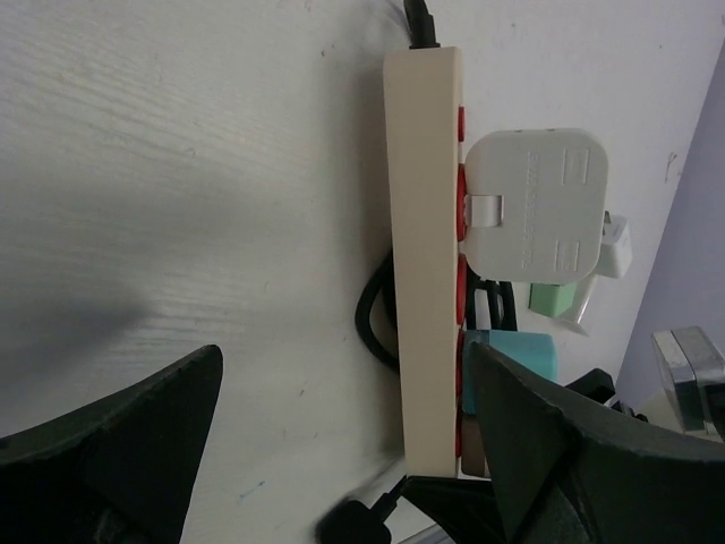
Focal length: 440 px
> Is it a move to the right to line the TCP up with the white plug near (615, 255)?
Yes.
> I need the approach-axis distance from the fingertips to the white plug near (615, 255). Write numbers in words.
Eighteen centimetres.
